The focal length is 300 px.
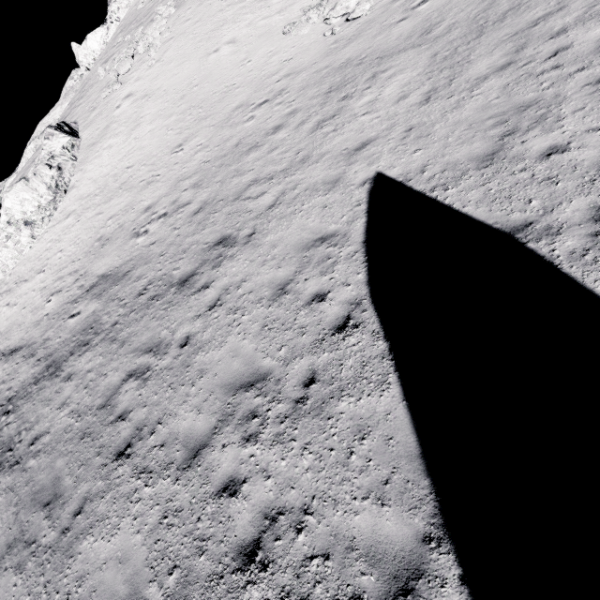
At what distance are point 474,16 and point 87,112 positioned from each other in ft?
91.8

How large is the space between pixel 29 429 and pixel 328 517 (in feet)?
34.1

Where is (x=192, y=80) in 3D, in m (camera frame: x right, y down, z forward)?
(-6.96, -14.26, 19.45)

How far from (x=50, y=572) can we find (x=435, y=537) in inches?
291

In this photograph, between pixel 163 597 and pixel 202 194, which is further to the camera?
pixel 202 194

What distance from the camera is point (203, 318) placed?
335 inches

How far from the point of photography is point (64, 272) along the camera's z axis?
16.0 meters

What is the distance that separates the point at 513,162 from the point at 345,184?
4.19 metres

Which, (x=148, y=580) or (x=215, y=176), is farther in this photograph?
(x=215, y=176)

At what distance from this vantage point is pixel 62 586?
5609 mm

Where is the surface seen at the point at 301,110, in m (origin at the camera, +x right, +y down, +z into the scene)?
(0.06, -8.35, 13.19)

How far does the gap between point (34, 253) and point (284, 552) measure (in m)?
23.8

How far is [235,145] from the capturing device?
557 inches

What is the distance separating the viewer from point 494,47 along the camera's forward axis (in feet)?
30.7

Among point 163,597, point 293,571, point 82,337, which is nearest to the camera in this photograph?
point 293,571

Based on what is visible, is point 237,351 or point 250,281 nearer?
point 237,351

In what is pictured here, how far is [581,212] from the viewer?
5352mm

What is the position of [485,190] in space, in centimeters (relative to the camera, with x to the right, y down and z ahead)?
(407, -240, 660)

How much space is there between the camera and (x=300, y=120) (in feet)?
42.0

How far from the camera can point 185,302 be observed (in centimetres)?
941

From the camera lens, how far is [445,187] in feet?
23.6

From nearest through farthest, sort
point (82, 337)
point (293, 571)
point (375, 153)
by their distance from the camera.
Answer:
point (293, 571) < point (375, 153) < point (82, 337)

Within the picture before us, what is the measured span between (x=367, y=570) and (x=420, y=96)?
12289 mm
